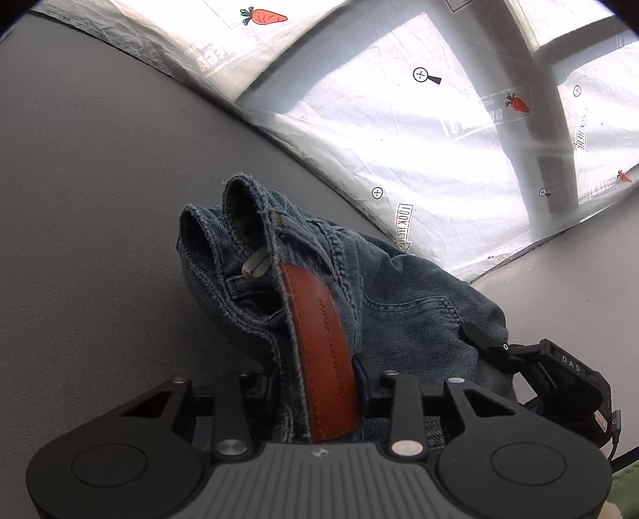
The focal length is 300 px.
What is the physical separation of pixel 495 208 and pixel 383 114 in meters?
0.405

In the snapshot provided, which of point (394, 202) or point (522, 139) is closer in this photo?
point (522, 139)

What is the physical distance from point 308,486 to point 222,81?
53.5 cm

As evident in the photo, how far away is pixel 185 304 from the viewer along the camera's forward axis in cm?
22.6

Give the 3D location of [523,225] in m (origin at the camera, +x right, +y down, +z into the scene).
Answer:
(0.582, -0.190, 0.687)

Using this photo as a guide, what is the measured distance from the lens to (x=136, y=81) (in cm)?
27.6

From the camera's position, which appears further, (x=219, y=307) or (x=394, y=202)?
(x=394, y=202)

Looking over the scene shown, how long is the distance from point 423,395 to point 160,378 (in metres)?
0.174

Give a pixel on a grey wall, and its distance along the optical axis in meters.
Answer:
(88, 192), 0.186 meters

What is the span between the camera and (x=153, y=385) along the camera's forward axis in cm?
17.6

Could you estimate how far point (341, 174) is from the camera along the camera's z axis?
1.885 ft

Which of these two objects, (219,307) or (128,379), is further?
(128,379)

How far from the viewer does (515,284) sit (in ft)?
2.635

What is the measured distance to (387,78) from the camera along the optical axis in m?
0.391

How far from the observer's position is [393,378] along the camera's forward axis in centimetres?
9.9

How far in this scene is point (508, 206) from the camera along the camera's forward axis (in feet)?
2.089

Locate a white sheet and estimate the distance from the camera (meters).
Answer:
(399, 132), 0.487 meters

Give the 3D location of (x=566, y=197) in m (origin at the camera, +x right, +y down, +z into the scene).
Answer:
(0.696, -0.266, 0.588)

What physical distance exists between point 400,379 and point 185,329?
178 mm
